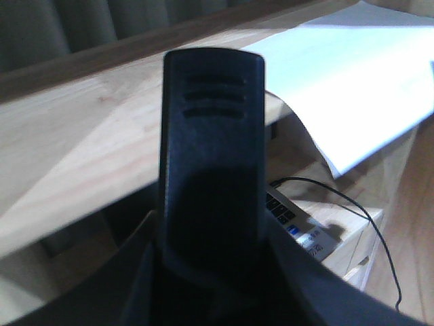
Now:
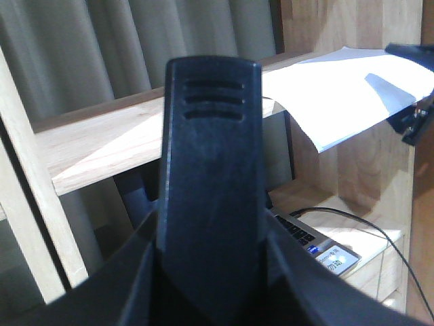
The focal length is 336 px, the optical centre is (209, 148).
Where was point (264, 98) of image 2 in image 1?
[267, 94]
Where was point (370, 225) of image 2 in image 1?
[353, 203]
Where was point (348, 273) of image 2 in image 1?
[328, 256]
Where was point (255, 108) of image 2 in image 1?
moved
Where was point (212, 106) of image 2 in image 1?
moved
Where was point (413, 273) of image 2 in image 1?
[385, 243]
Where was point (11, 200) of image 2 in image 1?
out of view
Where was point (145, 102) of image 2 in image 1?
[108, 70]
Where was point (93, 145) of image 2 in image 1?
[34, 167]
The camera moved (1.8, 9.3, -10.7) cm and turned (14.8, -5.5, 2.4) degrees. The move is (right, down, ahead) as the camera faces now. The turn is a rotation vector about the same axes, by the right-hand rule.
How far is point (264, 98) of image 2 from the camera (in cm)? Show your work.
Same point in image 1: (267, 94)
Lens distortion: small
Corrected for the turn = (267, 94) rotated by (-14.8, 5.5, -2.4) degrees = (300, 178)
Shift in y = 178 − 98 = 80 px
Pixels from centre = 178 − 148 = 30 px
Depth = (focal length × move down − pixels from centre × move ahead) / shift = (336 × 9.3 − 30 × (-10.7)) / 80 = (3124.8 − (-321)) / 80 = 3445.8 / 80 = 43.1 cm
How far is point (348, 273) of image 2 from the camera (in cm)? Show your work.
Same point in image 1: (328, 256)
Lens distortion: small
Corrected for the turn = (328, 256) rotated by (-14.8, 5.5, -2.4) degrees = (392, 364)
Shift in y = 364 − 273 = 91 px
Pixels from centre = 364 − 148 = 216 px
Depth = (focal length × move down − pixels from centre × move ahead) / shift = (336 × 9.3 − 216 × (-10.7)) / 91 = (3124.8 − (-2311.2)) / 91 = 5436 / 91 = 59.7 cm
